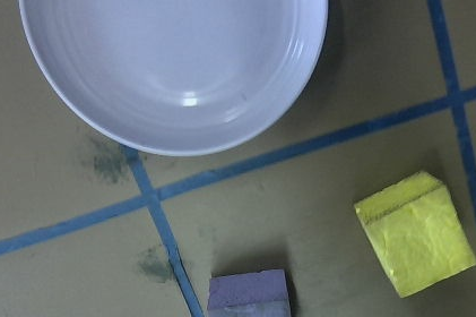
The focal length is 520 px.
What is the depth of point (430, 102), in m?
0.388
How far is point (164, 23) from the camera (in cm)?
36.3
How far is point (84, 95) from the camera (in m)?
0.360
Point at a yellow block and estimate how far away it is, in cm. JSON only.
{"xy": [409, 220], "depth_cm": 35.1}
